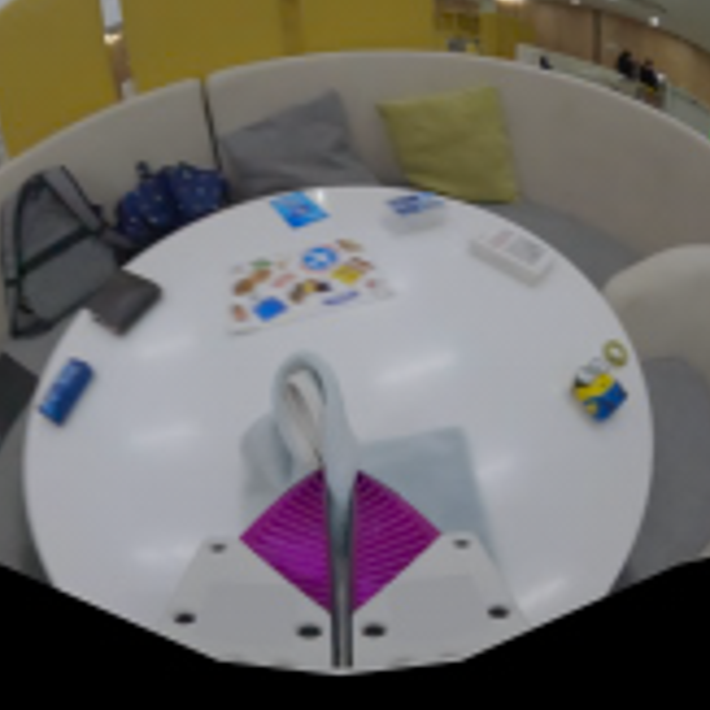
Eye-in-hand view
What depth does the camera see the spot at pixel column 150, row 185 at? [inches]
37.0 inches
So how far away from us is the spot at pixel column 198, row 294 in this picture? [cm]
51.8 centimetres
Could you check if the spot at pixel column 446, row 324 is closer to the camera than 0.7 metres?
yes
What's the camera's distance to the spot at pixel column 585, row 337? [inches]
16.7 inches
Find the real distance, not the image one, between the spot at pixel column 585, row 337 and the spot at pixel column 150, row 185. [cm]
115.1 centimetres
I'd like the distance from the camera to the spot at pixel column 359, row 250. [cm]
55.6 centimetres
